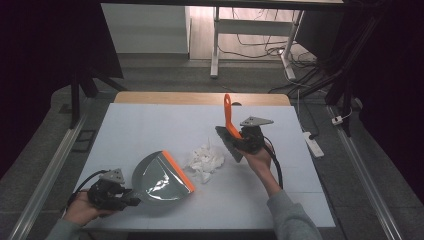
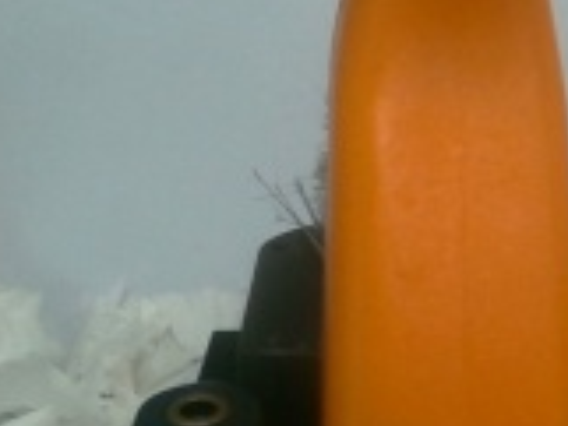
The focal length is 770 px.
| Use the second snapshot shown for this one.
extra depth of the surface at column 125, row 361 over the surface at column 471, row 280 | 11.7 centimeters |
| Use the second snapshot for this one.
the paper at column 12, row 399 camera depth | 18.1 centimeters |
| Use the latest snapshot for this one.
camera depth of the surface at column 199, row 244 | 25.1 centimeters |
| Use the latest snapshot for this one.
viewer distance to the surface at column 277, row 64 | 31.0 centimeters |
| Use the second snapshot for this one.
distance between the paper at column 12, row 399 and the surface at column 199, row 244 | 8.6 centimeters |
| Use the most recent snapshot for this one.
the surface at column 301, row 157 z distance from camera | 27.2 centimeters |
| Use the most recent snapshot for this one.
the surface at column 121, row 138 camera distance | 29.3 centimeters |
